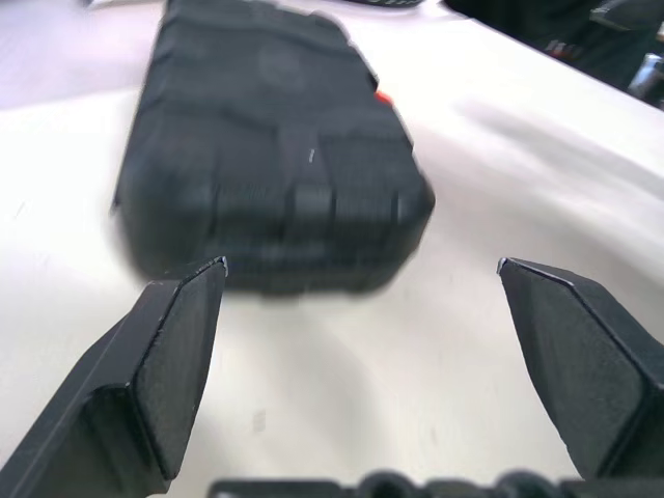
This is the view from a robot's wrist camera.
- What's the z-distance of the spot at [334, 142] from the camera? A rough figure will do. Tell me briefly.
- 8 inches or so.
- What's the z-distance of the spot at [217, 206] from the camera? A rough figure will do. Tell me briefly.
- 6 inches or so.
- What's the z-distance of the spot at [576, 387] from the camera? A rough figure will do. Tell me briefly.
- 3 inches or so.
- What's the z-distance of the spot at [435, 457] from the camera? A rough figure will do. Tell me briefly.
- 6 inches or so.
